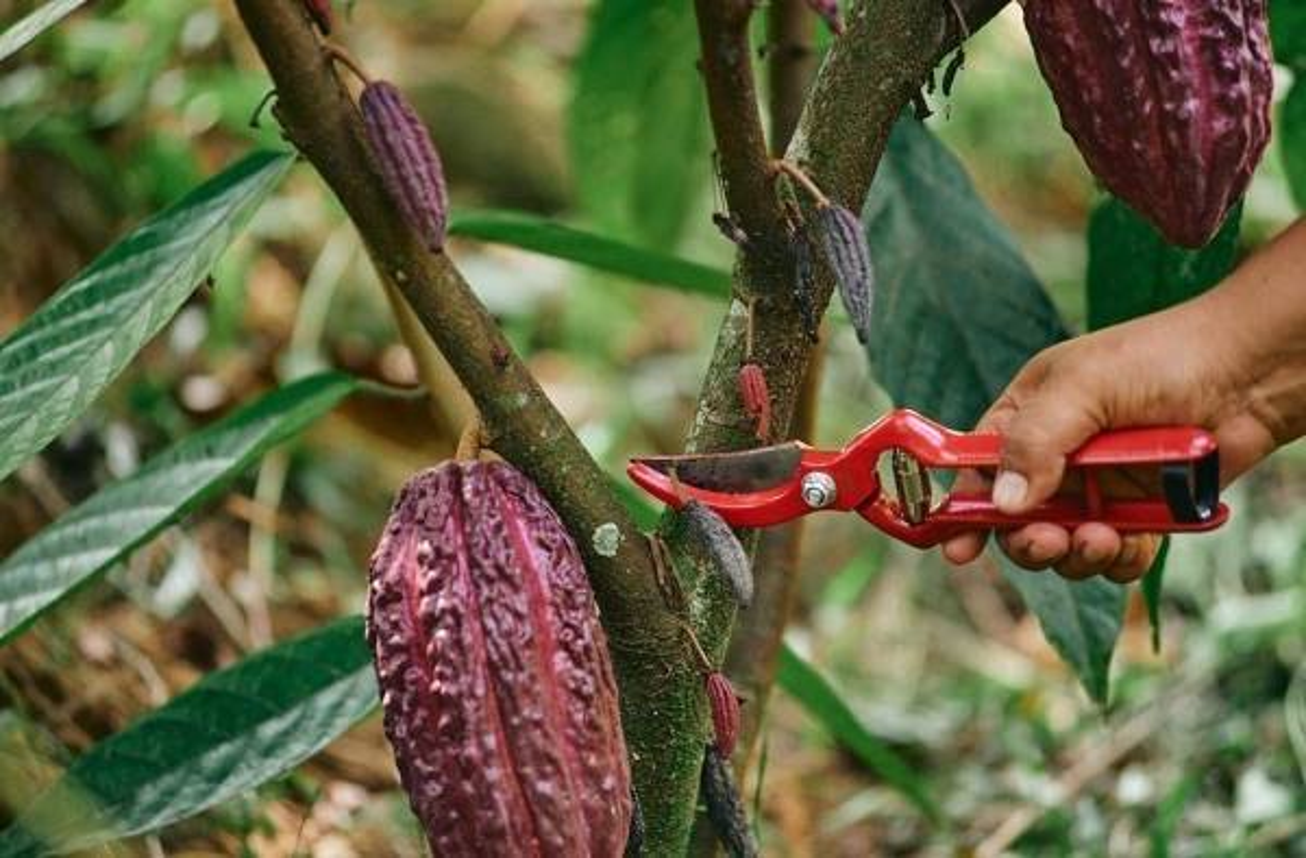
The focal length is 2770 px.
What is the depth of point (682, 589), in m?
0.933
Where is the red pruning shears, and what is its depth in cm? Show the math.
Pixel: (915, 493)
Opposite edges: (627, 471), (1215, 484)
Size in pixels = sqrt((1215 - 627)^2 + (484 - 471)^2) = 588 px
True size ≈ 19.9 cm
Distance from the camera = focal length * true size / size in pixels = 2770 * 19.9 / 588 = 93.7 cm
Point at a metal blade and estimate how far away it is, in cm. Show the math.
Pixel: (732, 469)
Opposite edges: (638, 462), (802, 460)
Size in pixels = sqrt((802 - 638)^2 + (462 - 460)^2) = 164 px
True size ≈ 5.5 cm
Distance from the camera = focal length * true size / size in pixels = 2770 * 5.5 / 164 = 92.9 cm
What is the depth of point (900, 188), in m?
1.205
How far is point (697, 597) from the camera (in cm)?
93.7
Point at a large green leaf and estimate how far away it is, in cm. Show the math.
Pixel: (969, 347)
Opposite edges: (895, 129), (1100, 700)
Size in pixels = sqrt((1100 - 895)^2 + (700 - 129)^2) = 607 px
True size ≈ 25.7 cm
Distance from the camera = focal length * true size / size in pixels = 2770 * 25.7 / 607 = 117.3 cm
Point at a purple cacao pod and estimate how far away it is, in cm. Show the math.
Pixel: (405, 160)
Opposite edges: (375, 81), (442, 247)
Size in pixels = sqrt((442 - 375)^2 + (247 - 81)^2) = 179 px
True size ≈ 5.4 cm
Distance from the camera = focal length * true size / size in pixels = 2770 * 5.4 / 179 = 83.6 cm
